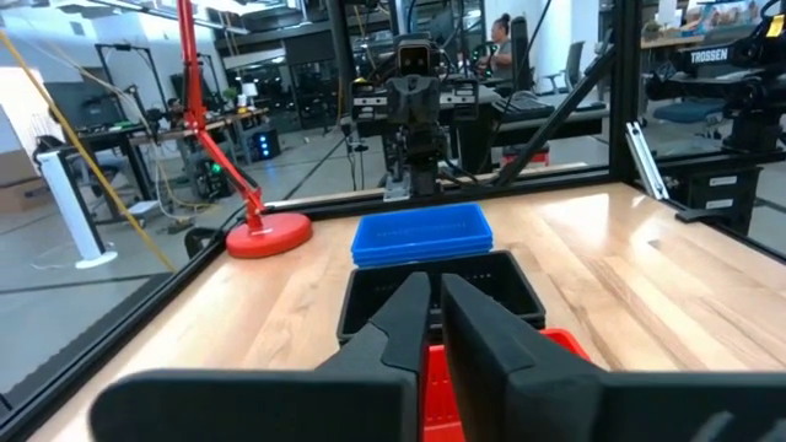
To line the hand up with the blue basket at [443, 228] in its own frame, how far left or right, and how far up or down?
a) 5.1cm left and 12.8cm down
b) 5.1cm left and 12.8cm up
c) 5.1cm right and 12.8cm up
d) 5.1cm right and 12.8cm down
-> d)
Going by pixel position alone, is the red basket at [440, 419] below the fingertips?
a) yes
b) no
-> a)
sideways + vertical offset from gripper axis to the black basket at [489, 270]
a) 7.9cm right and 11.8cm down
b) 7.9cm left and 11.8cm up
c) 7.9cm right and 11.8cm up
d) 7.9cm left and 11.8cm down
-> a)
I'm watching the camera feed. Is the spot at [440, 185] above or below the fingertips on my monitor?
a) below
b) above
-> b)
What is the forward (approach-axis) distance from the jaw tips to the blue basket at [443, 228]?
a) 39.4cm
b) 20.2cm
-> a)
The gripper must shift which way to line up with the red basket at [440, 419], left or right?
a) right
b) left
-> a)
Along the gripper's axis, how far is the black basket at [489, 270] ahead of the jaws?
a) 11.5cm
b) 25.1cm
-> b)
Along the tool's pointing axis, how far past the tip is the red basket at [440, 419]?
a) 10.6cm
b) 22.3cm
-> a)
